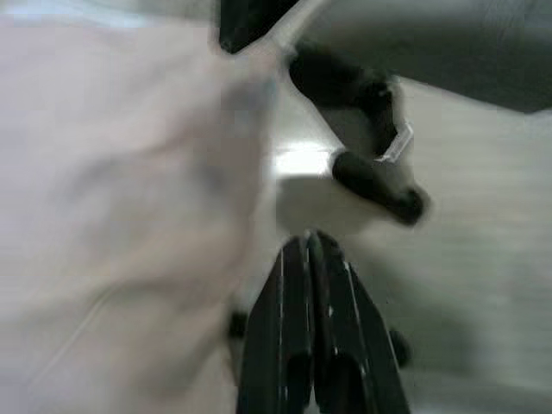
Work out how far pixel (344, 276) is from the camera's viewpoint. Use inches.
3.1
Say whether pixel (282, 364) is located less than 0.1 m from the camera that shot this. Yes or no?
yes
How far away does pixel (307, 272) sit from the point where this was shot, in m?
0.085
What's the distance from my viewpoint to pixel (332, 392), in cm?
6.7
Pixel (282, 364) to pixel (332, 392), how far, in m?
0.012
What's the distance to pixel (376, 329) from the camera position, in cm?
6.9
